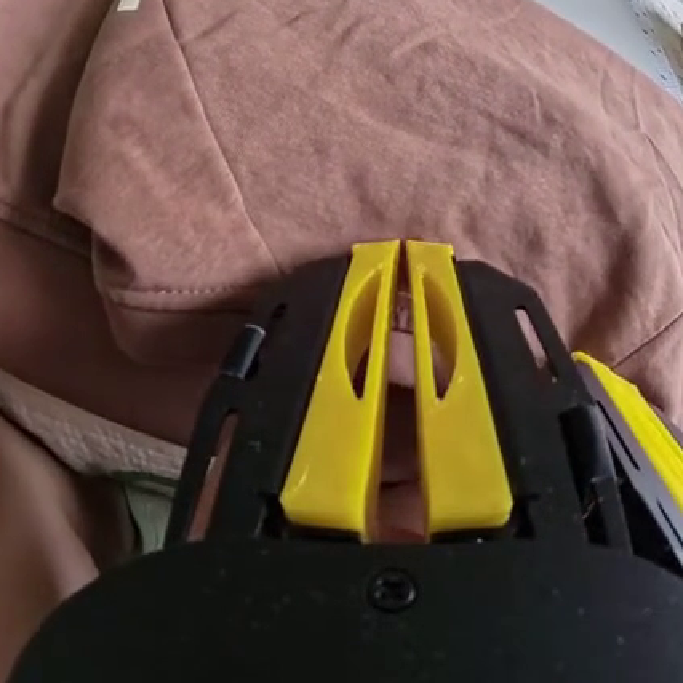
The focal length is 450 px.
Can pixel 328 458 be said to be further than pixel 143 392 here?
No

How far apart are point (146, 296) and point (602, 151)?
0.824 feet

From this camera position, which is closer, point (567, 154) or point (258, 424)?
point (258, 424)

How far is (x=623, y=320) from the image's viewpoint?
203mm

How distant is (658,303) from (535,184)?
98 mm

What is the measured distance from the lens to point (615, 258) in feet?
0.684

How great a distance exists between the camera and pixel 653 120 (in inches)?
11.03

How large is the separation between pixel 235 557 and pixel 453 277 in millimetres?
78

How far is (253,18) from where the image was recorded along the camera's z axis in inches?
7.39

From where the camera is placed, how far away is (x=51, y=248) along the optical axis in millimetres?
159

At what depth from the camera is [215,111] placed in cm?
16.8

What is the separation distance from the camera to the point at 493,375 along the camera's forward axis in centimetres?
8.3

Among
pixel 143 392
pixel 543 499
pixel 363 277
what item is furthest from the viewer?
pixel 143 392

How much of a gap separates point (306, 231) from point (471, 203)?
8.2cm

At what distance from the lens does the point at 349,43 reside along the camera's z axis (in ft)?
0.666

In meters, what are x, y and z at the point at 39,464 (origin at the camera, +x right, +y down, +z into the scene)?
(-0.172, 0.078, 0.227)

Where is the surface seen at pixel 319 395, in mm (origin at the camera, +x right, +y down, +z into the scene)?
(-4, 10, 85)

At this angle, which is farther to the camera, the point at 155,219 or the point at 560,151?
the point at 560,151

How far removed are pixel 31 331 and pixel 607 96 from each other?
1.281 ft

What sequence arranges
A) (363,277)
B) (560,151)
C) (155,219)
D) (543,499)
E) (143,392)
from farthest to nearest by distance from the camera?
(560,151) > (143,392) > (155,219) > (363,277) > (543,499)

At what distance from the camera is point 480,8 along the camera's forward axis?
25.9 cm

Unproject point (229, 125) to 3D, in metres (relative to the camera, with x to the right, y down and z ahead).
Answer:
(-0.049, -0.088, 0.171)

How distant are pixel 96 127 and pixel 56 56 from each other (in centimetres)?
9.2
